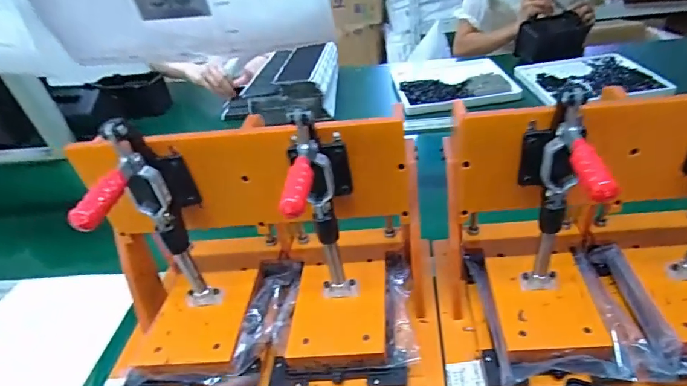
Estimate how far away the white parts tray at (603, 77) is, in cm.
100.8
